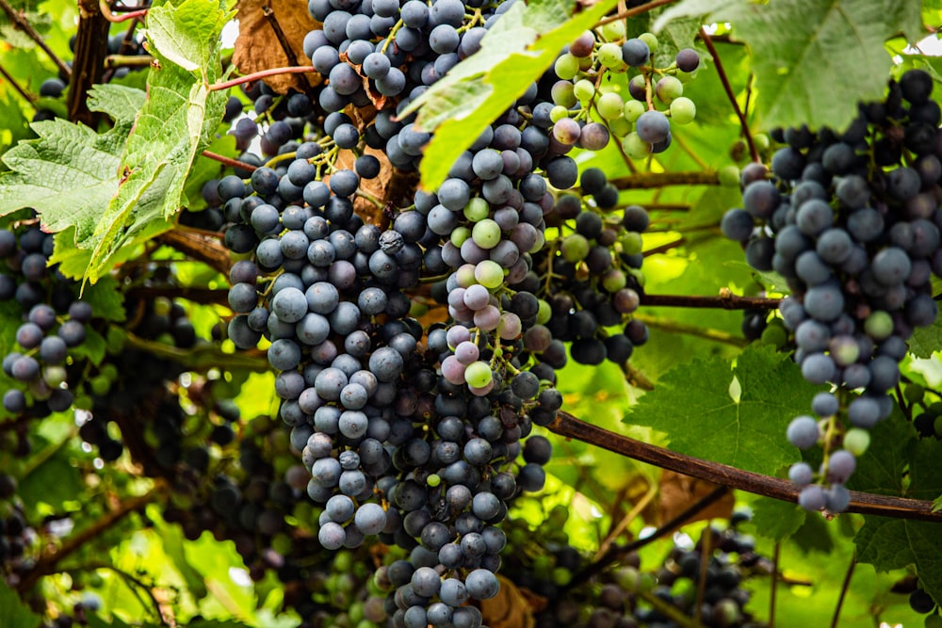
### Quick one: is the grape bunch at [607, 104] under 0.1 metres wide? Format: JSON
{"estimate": true}

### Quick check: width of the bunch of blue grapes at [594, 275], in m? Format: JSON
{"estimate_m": 0.049}

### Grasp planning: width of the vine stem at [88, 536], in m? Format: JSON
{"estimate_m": 0.007}

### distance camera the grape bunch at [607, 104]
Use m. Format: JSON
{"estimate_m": 0.537}

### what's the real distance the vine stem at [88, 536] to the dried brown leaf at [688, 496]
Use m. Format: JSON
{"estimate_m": 0.358}

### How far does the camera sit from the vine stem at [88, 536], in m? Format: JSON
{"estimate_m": 0.866}

